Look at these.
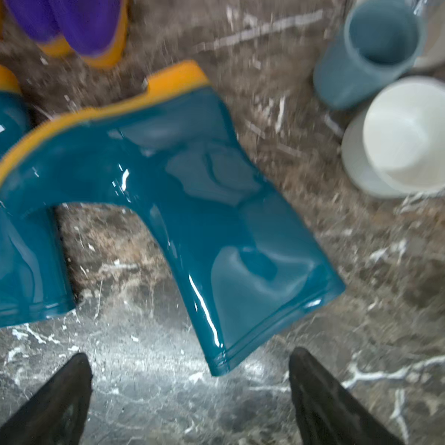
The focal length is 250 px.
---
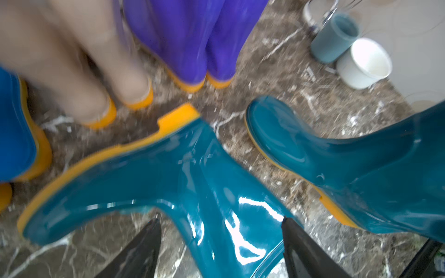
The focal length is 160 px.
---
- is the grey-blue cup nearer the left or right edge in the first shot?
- right
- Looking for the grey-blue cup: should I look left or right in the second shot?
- right
